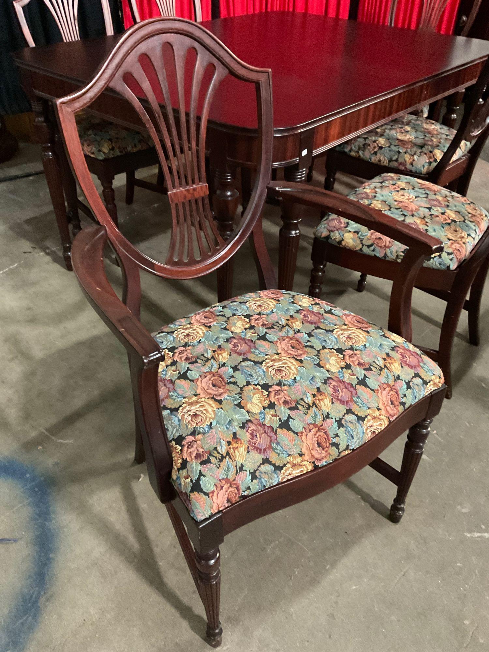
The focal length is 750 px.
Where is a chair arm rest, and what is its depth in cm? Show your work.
Location: (356, 215)
Edge pixels: (270, 182), (442, 247)
Apparent size = sqrt((442 - 270)^2 + (247 - 182)^2) = 184 px
Real size ≈ 34.6 cm
Depth = focal length * real size / apparent size = 750 * 34.6 / 184 = 141.0 cm
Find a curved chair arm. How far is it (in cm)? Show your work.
Location: (136, 354)
Edge pixels: (87, 227), (173, 495)
Apparent size = sqrt((173 - 87)^2 + (495 - 227)^2) = 281 px
Real size ≈ 43.2 cm
Depth = focal length * real size / apparent size = 750 * 43.2 / 281 = 115.3 cm
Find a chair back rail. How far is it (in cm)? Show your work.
Location: (175, 135)
Edge pixels: (157, 18), (195, 276)
Apparent size = sqrt((195 - 157)^2 + (276 - 18)^2) = 261 px
Real size ≈ 49.1 cm
Depth = focal length * real size / apparent size = 750 * 49.1 / 261 = 141.1 cm
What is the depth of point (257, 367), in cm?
128.1
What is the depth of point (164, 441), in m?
1.173
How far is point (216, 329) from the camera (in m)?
1.367
